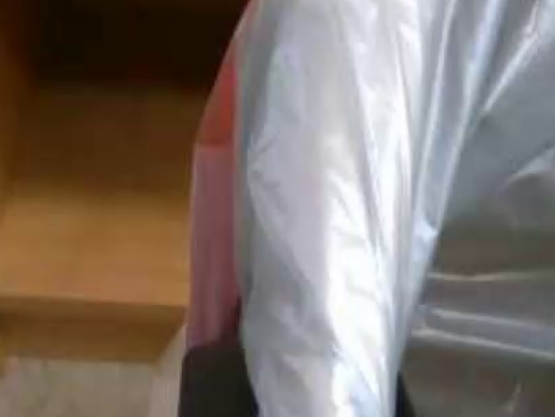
Input: I'd like to know which is nearer the camera: the spot at pixel 234,7 or the spot at pixel 75,226.
Output: spot at pixel 75,226
Input: How far off is the spot at pixel 156,215 from the spot at pixel 75,226, in cm? Number only.
Output: 6.1
Input: Work out how far the spot at pixel 23,86 is from the camera's viewpoint. (Unit: cm) Number only.
Output: 54.8
Input: Looking at this photo, what's the depth of the spot at pixel 156,215, in cm? Number only.
Output: 51.0
